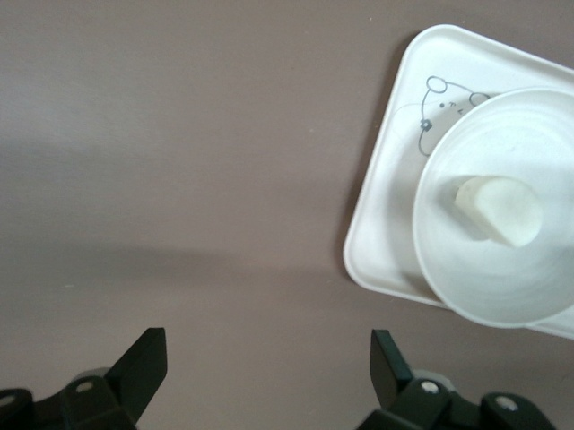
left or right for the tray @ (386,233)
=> right
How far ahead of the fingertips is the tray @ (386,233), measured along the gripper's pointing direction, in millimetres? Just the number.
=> 138
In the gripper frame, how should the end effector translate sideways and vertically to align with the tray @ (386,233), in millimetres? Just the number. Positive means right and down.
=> [93, -38]
